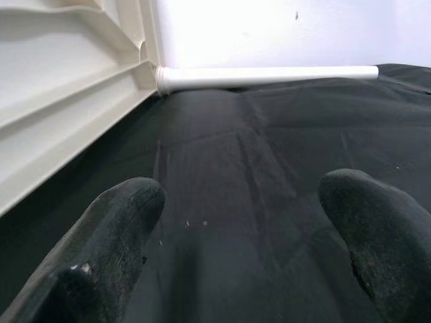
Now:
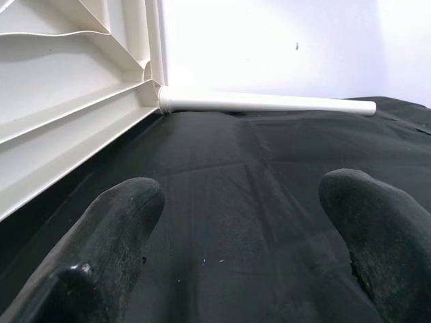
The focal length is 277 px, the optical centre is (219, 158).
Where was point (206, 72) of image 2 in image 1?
[203, 49]
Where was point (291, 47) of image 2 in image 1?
[291, 18]
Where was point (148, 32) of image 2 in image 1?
[141, 10]
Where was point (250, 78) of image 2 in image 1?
[249, 52]
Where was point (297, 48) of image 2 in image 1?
[296, 18]
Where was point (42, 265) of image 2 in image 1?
on the gripper
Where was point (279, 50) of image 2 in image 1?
[277, 21]
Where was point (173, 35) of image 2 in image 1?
[167, 12]
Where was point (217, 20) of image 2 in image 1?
out of view
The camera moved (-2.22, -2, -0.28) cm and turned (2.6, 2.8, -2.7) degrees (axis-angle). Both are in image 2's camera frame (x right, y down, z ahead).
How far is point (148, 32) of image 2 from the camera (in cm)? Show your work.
Match in image 1: (141, 10)
Lens distortion: small
Without the rotation = (141, 10) rotated by (-2.6, -2.8, 2.7) degrees = (135, 20)
Parallax in x = 135 - 148 = -13 px
Pixels from centre = 135 - 219 = -84 px
Depth = (focal length * move right - pixels from centre * move ahead) / parallax = (277 * (-2.22) - (-84) * (-0.28)) / (-13) = (-614.94 - 23.52) / (-13) = -638.46 / (-13) = 49.1 cm
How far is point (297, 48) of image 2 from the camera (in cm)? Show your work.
Match in image 1: (296, 18)
Lens distortion: small
Without the rotation = (296, 18) rotated by (-2.6, -2.8, 2.7) degrees = (286, 38)
Parallax in x = 286 - 297 = -11 px
Pixels from centre = 286 - 219 = 67 px
Depth = (focal length * move right - pixels from centre * move ahead) / parallax = (277 * (-2.22) - 67 * (-0.28)) / (-11) = (-614.94 - (-18.76)) / (-11) = -596.18 / (-11) = 54.2 cm
